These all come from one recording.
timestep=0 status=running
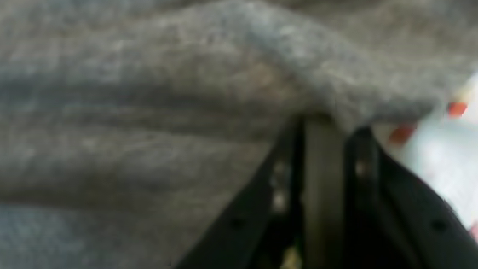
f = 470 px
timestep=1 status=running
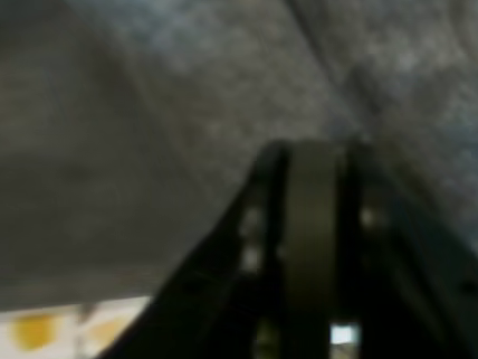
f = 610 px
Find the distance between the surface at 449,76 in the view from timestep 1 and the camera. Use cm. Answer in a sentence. The surface at 449,76 in the view from timestep 1 appears at a camera distance of 13.8 centimeters.
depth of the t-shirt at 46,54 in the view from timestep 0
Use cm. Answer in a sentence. The distance between the camera and the t-shirt at 46,54 in the view from timestep 0 comes out to 13.8 centimeters.
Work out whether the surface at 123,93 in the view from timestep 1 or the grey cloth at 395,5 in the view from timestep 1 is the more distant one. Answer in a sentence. Of the surface at 123,93 in the view from timestep 1 and the grey cloth at 395,5 in the view from timestep 1, the more distant from the viewpoint is the surface at 123,93 in the view from timestep 1.
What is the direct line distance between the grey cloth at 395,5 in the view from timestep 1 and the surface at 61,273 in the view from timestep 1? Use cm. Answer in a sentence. The vector from the grey cloth at 395,5 in the view from timestep 1 to the surface at 61,273 in the view from timestep 1 has a length of 11.4 centimeters.
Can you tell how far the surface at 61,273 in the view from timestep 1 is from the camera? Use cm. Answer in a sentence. The surface at 61,273 in the view from timestep 1 is at a depth of 17.9 centimeters.
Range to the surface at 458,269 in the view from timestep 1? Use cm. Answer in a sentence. The image puts the surface at 458,269 in the view from timestep 1 at a depth of 8.2 centimeters.
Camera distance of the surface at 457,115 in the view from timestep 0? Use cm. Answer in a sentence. The depth of the surface at 457,115 in the view from timestep 0 is 12.5 centimeters.
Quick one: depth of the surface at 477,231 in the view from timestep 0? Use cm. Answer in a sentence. Looking through the camera, the surface at 477,231 in the view from timestep 0 is about 13.4 centimeters away.
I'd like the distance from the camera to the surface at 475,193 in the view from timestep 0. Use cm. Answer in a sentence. The z-distance from the camera to the surface at 475,193 in the view from timestep 0 is 13.2 centimeters.
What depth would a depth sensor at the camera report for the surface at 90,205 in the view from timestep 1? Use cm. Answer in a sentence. Relative to the camera, the surface at 90,205 in the view from timestep 1 sits at a depth of 17.1 centimeters.
